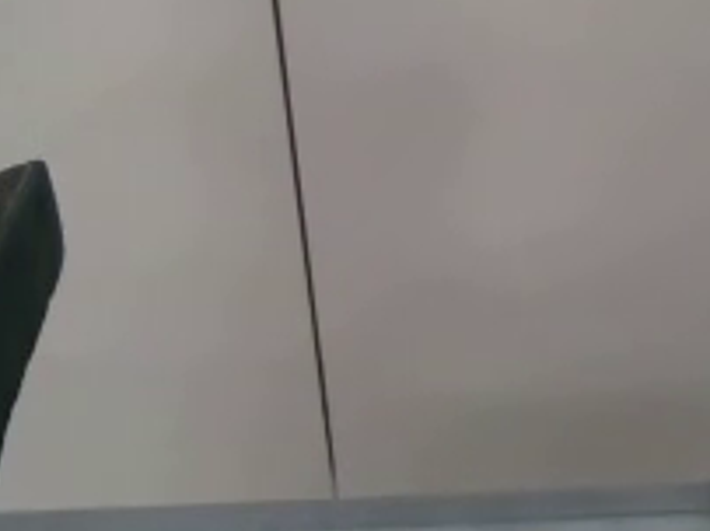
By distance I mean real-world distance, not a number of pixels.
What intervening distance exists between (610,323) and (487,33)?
20.6cm

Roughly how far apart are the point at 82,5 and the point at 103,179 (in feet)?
0.32

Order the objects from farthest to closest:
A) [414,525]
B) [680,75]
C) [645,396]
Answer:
[414,525], [645,396], [680,75]

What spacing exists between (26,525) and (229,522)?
14.8cm

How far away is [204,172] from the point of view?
0.55m

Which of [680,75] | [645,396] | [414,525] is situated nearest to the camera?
[680,75]

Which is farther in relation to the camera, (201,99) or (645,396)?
(645,396)

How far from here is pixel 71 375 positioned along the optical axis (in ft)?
2.12

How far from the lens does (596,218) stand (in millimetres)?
579

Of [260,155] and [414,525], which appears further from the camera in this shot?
[414,525]

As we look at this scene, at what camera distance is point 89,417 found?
0.67 m

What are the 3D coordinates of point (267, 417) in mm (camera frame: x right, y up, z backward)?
(-51, -90, -682)

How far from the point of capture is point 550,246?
592mm

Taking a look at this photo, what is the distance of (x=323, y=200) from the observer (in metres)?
0.57

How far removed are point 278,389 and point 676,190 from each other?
0.830 ft

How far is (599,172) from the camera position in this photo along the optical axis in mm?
559

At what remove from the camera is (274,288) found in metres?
0.61

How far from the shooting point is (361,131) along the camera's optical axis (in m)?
0.54

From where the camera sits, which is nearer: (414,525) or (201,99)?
(201,99)

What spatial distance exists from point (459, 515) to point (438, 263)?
313mm

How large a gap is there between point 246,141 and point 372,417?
0.717 ft

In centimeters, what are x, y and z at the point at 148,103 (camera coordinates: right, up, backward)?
(-9.3, 7.4, -52.2)

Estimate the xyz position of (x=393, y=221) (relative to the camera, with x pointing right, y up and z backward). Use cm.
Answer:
(2.0, 2.2, -57.7)
